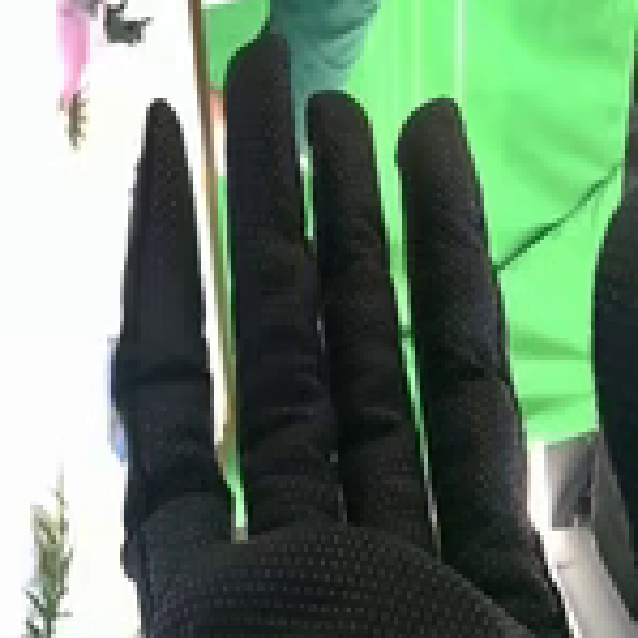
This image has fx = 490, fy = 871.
What depth would a depth sensor at the camera report for the pink flower located at (x=74, y=44)? [metres] A rough figure will do.
Answer: Roughly 0.24m.
From where this photo was taken, how far away is point (x=601, y=10)? [metres] A rough figure will do.
Answer: Roughly 1.27m.
dist the pink flower located at (x=74, y=44) to point (x=27, y=263)? [metres] A rough figure will do.
Answer: Roughly 0.08m.
What's the camera's distance to point (x=70, y=438)? [metres] A rough figure will do.
Answer: Roughly 0.21m.
Which of point (x=156, y=92) or point (x=44, y=169) is the shorter distance from the camera?
Answer: Point (x=44, y=169).
how far away is point (x=70, y=297) from point (x=156, y=92)
[metres] A rough figure will do.
Answer: Roughly 0.14m.
What's the straight distance from point (x=70, y=438) over to point (x=601, y=10)? [metres] A rough figure will do.
Answer: Roughly 1.46m.
By how much does the camera's distance to point (x=387, y=117) exceed its distance to point (x=70, y=297)? [metres] A rough figure will do.
Answer: Roughly 1.11m.
